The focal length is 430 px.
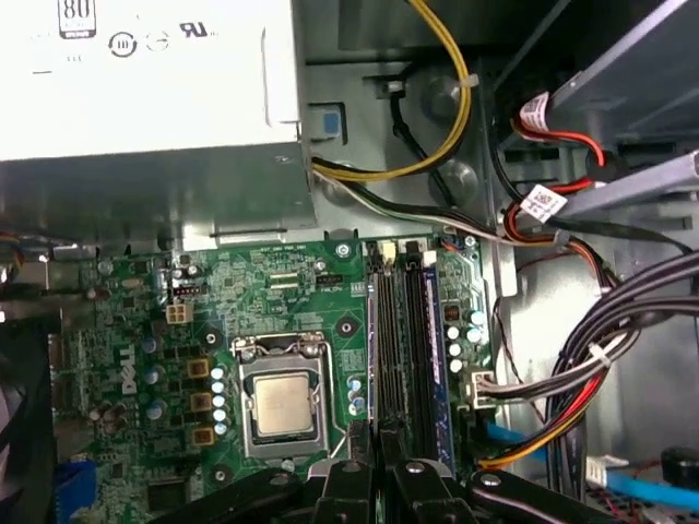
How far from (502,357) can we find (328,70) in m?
0.202

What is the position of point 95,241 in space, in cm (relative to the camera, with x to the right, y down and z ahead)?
(-14.2, -1.5, 24.2)

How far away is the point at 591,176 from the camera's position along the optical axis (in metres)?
0.179

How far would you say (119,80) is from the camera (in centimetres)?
10.3

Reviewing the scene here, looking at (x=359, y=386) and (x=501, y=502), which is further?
(x=359, y=386)

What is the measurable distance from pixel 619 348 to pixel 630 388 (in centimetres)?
10.2

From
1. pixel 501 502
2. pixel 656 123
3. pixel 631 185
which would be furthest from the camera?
pixel 656 123

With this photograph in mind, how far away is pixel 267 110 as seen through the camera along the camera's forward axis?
104mm

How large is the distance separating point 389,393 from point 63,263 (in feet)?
0.614

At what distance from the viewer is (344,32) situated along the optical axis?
0.761 ft

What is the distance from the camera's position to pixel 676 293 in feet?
0.602

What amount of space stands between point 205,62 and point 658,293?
0.200 meters

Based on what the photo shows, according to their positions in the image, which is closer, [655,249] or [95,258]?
[655,249]

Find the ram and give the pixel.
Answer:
(371, 329)

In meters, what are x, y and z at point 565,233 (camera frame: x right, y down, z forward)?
(0.110, -0.018, 0.218)

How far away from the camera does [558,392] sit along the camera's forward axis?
0.642ft

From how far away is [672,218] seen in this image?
0.215m

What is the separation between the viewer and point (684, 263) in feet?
0.586
